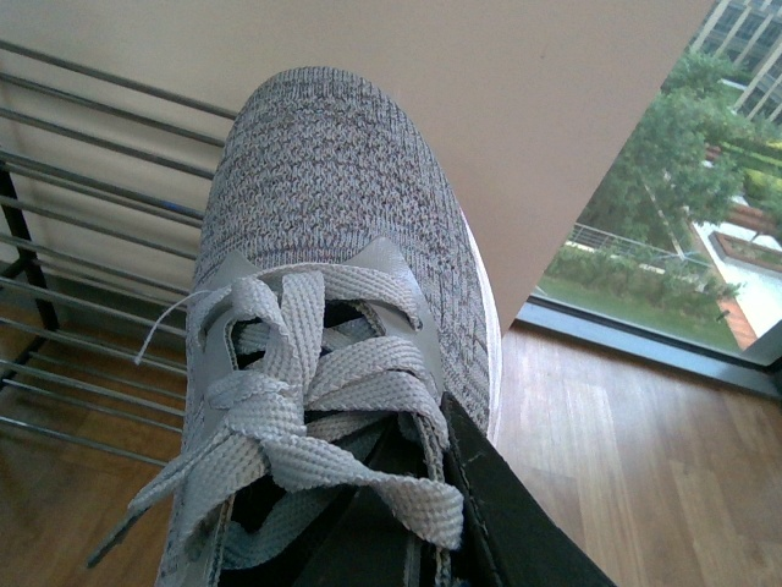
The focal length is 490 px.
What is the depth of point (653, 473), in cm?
96.6
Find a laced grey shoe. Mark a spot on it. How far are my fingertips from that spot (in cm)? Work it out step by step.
Where the fingertips would meet: at (429, 408), depth ≈ 10.0 cm
Laced grey shoe: at (340, 312), depth ≈ 9.1 cm
Ahead = object depth - fingertip depth = 9.1 - 10.0 = -0.9 cm
Right of the fingertips ≈ -1.7 cm
Down from the fingertips ≈ -2.0 cm
Total distance = √(ahead² + right² + down²) = √((-0.9)² + (-1.7)² + (-2.0)²) = 2.8 cm
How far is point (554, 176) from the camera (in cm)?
54.5
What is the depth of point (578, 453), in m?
0.957
